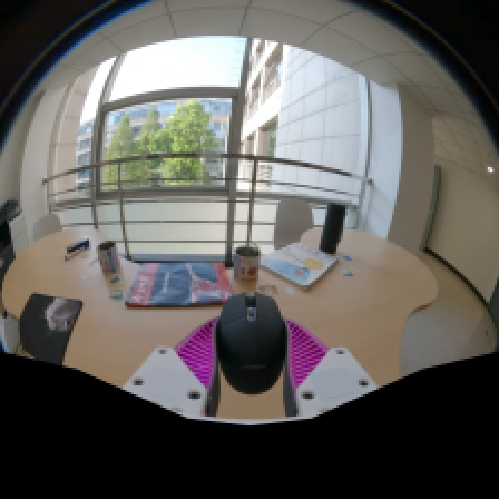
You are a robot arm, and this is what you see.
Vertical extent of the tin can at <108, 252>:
8.2 cm
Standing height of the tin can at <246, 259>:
8.4 cm
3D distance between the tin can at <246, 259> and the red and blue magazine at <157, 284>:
25.6 cm
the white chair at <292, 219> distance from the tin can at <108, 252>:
131.6 cm
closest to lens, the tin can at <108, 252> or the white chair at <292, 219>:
The tin can
